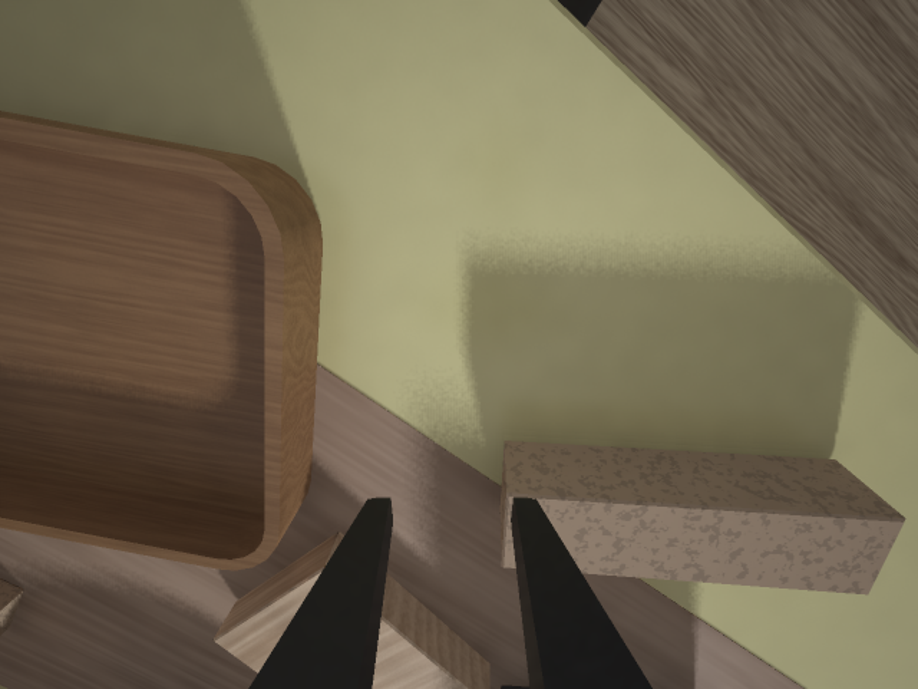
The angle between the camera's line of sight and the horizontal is 68 deg.
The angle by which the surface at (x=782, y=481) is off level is 90 deg.
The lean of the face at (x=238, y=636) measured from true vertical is 89 deg.
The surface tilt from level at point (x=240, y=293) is 0 deg.
